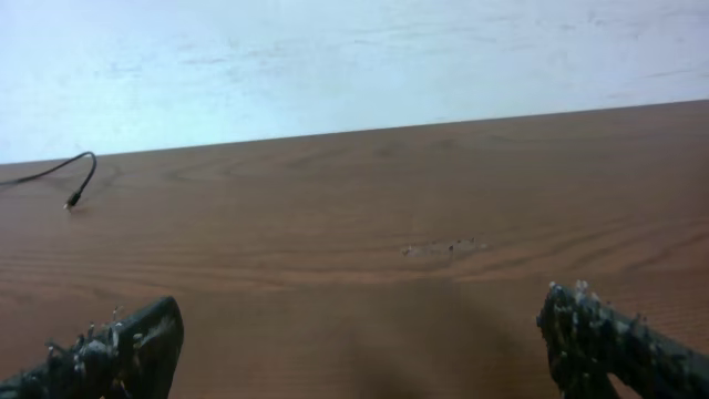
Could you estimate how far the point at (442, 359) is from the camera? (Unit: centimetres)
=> ~25.3 cm
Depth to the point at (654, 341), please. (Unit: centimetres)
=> ~6.4 cm
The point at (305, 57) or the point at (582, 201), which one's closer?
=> the point at (582, 201)
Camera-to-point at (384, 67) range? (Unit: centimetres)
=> ~55.6 cm
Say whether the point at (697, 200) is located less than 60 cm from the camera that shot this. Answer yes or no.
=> yes
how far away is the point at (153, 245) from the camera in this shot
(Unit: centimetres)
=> ~40.3 cm
